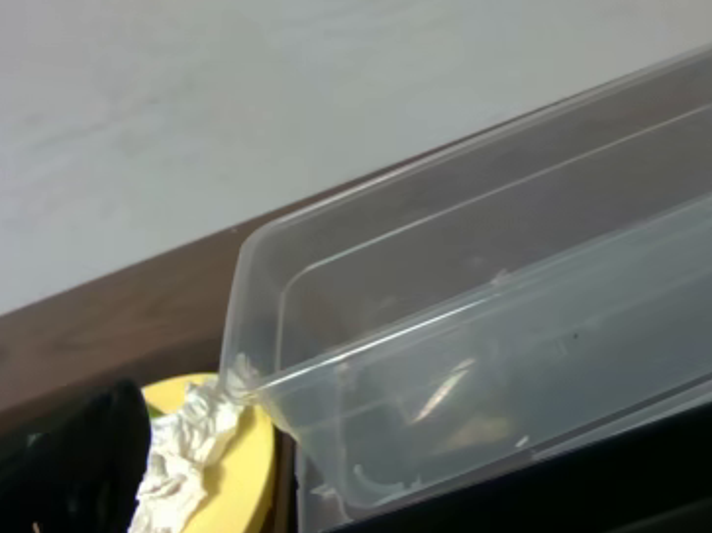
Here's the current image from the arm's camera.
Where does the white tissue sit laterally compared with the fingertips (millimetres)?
Left by 144 millimetres.
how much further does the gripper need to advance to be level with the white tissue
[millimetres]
194 millimetres.
